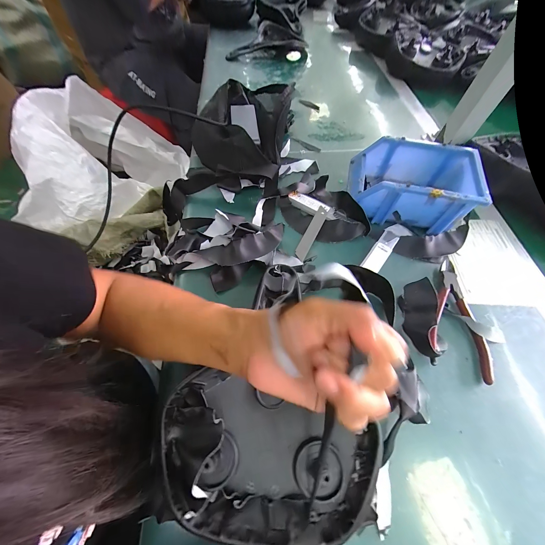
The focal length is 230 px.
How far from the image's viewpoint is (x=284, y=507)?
0.19 meters

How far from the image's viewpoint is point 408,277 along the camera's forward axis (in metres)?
0.33

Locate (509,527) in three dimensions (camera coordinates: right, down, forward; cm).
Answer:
(21.6, 23.3, 21.3)

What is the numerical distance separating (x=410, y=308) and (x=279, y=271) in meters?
0.18

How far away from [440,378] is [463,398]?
0.03m

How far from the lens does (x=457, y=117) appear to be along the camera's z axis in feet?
1.41

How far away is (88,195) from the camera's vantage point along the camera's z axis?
0.82 m

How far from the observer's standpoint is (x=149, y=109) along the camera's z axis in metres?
1.02

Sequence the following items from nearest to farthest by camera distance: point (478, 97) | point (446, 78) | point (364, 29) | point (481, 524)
point (481, 524)
point (478, 97)
point (446, 78)
point (364, 29)

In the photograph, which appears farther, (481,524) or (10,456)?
(481,524)

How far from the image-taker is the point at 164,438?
0.19 meters

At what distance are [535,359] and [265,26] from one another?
44.02 inches

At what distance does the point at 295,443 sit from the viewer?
209 mm

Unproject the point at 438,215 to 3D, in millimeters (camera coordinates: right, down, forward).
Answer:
(251, -86, 352)

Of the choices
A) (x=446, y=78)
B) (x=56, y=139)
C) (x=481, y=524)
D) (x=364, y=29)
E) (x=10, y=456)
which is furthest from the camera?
(x=56, y=139)

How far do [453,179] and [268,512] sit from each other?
52.1cm

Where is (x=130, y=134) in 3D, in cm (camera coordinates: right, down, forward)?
(-58.4, -56.7, 95.6)

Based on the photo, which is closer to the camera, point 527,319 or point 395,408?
point 395,408

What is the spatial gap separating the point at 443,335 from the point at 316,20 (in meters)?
1.43

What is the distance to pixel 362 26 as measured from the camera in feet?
2.43

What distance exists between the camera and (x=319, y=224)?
0.37 metres

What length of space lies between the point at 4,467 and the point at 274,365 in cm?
14.1

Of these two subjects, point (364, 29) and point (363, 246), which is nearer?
point (363, 246)
